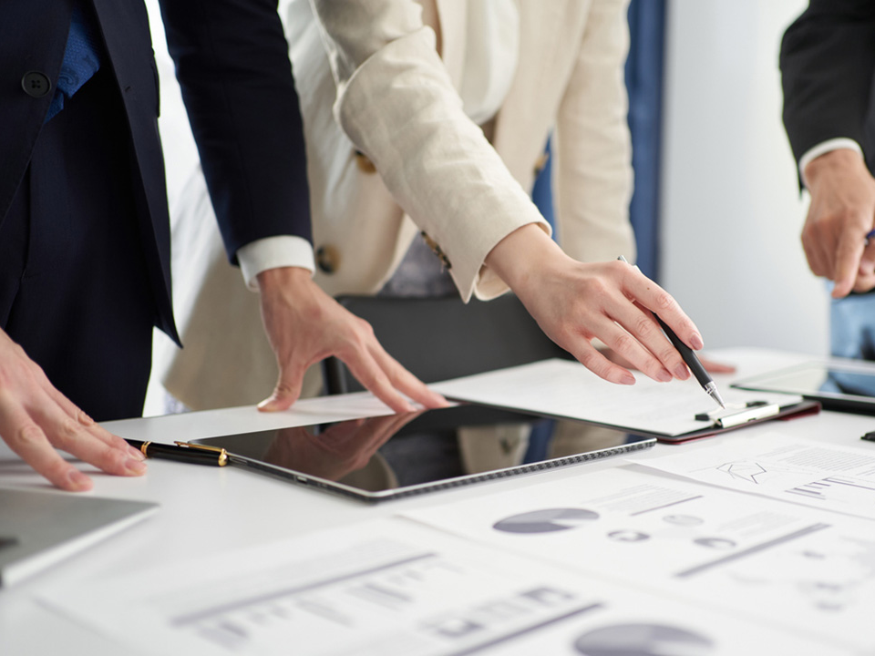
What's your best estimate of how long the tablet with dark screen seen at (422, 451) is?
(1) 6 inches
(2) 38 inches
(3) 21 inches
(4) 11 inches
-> (4)
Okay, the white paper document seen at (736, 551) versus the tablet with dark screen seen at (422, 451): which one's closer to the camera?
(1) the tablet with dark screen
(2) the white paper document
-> (2)
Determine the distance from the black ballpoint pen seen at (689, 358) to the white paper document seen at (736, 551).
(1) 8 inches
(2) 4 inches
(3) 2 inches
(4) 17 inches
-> (1)
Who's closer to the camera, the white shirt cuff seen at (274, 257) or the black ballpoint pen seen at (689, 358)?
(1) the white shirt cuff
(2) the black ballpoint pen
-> (2)
